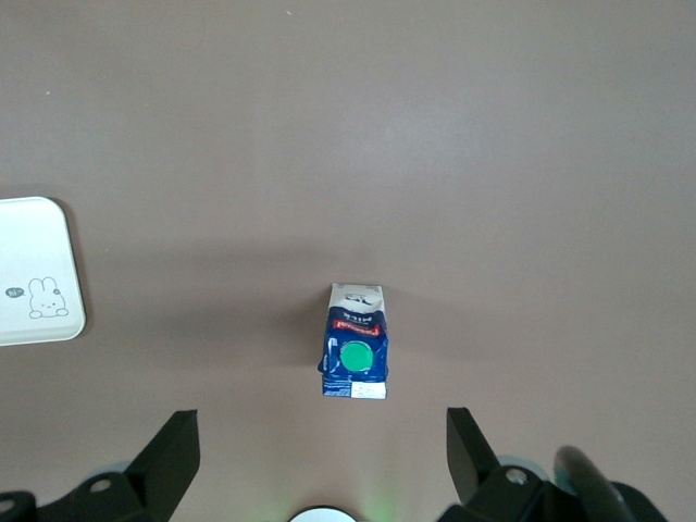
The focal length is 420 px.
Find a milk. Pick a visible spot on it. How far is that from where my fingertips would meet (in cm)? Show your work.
Where the fingertips would meet: pixel (322, 416), depth ≈ 16.4 cm
Milk: pixel (355, 357), depth ≈ 45.6 cm
Forward = object depth − fingertip depth = 45.6 − 16.4 = 29.2 cm
Right of the fingertips ≈ 1.6 cm
Down from the fingertips ≈ 4.3 cm
Total distance = √(forward² + right² + down²) = √(29.2² + 1.6² + 4.3²) = 29.6 cm
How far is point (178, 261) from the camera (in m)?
0.635
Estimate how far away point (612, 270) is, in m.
0.646
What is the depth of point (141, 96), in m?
0.591
